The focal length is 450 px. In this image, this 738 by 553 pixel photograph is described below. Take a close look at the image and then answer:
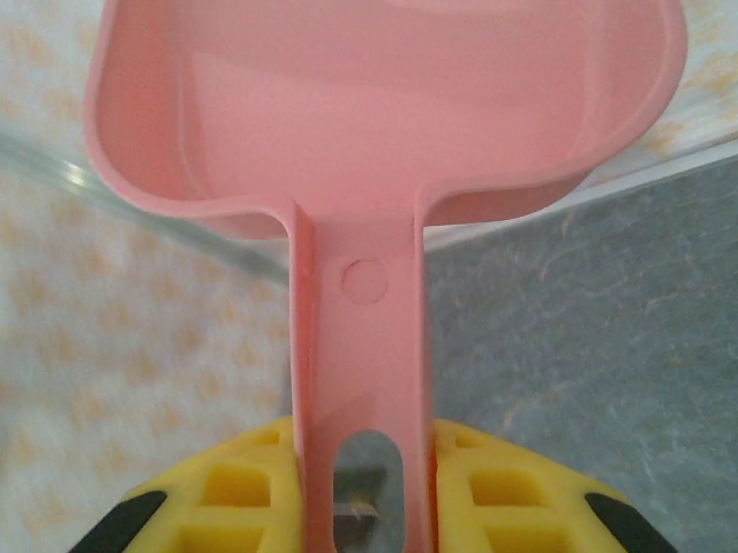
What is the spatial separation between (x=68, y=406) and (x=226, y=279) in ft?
1.113

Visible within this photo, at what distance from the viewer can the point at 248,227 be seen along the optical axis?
0.098 meters

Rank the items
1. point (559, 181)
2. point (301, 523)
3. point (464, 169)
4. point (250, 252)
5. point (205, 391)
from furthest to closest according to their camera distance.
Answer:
point (250, 252)
point (205, 391)
point (464, 169)
point (559, 181)
point (301, 523)

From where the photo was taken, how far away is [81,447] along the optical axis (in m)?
0.655

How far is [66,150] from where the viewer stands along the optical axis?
67.2 cm

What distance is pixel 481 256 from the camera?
696mm

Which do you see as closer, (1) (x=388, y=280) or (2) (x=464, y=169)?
(1) (x=388, y=280)

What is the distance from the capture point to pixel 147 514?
0.058m

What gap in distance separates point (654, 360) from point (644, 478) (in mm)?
122

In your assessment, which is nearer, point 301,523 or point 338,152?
point 301,523

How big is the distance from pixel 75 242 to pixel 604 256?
776 mm

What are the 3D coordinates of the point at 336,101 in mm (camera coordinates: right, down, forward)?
(-11, -48, 126)

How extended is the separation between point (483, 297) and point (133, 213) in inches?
24.08

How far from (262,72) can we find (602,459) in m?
0.520

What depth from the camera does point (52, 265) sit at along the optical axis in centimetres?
67.6

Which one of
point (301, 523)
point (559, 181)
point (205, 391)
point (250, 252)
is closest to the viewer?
point (301, 523)

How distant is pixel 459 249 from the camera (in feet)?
2.398

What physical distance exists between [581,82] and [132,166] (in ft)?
0.380

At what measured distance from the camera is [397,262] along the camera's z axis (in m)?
0.086

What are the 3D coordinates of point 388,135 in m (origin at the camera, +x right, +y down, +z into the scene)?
(0.004, -0.037, 0.123)

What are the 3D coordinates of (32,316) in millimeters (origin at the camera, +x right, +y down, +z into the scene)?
(-494, 63, 646)

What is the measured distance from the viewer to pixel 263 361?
3.013 feet

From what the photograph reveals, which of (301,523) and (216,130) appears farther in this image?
(216,130)
